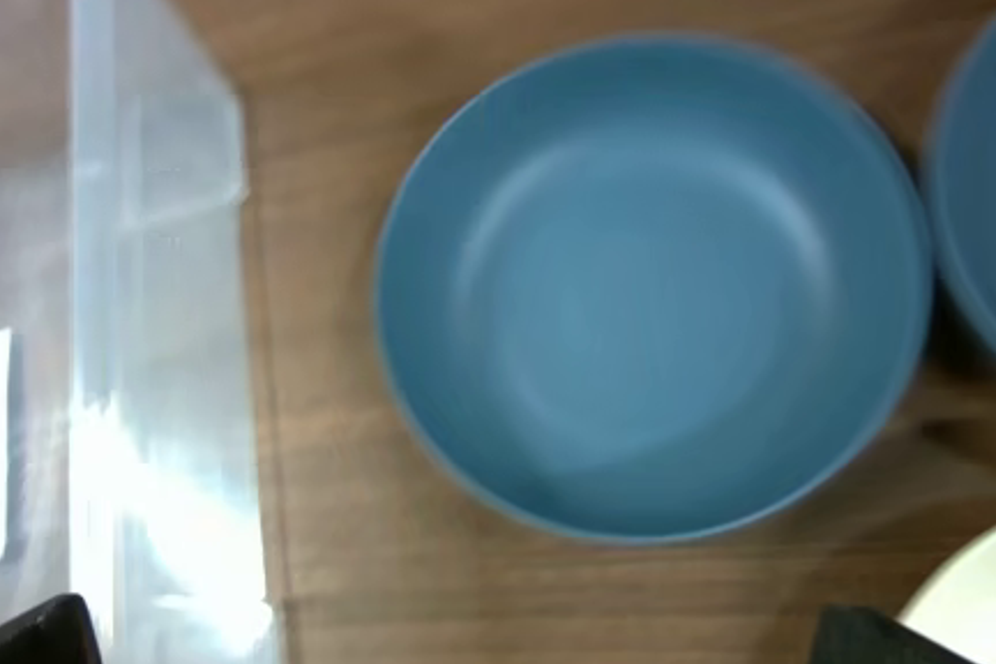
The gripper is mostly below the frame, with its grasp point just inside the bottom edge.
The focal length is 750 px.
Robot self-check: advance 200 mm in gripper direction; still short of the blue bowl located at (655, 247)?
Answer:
yes
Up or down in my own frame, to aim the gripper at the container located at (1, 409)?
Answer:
down
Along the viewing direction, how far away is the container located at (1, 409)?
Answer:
about 389 mm
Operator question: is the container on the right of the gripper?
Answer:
no
